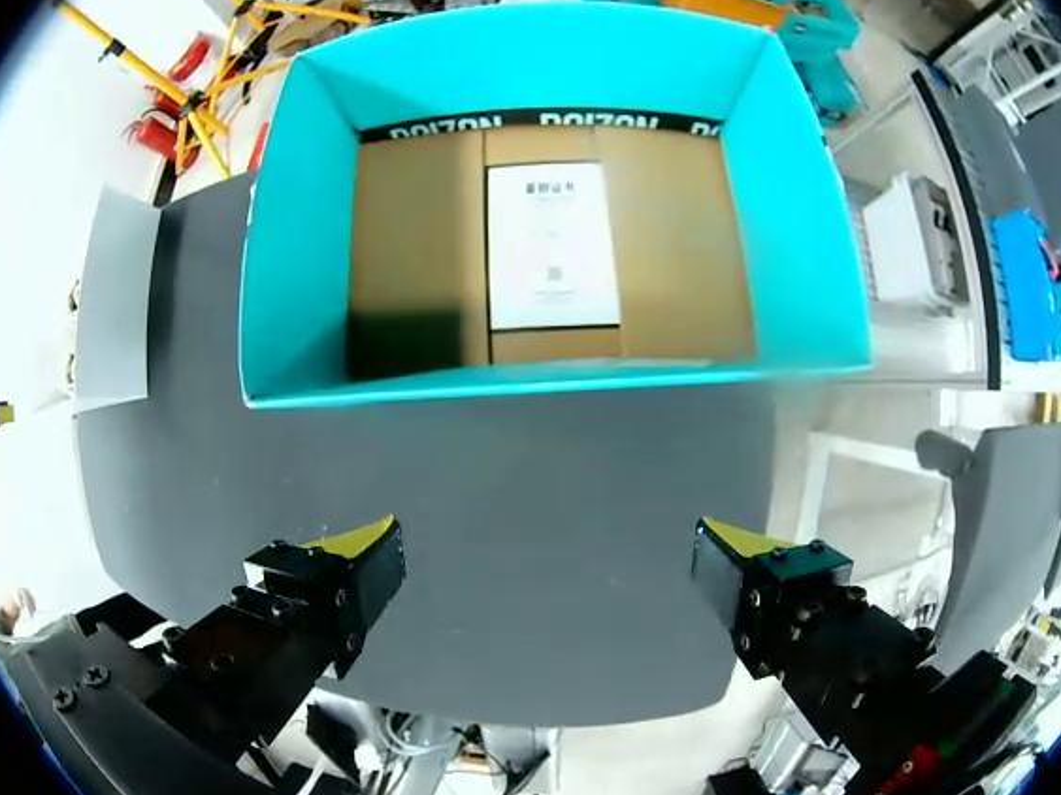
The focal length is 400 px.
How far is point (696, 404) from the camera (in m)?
0.351
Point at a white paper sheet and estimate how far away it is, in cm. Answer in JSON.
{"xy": [553, 243], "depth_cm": 34.5}
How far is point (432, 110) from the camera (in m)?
0.301
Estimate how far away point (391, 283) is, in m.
0.343
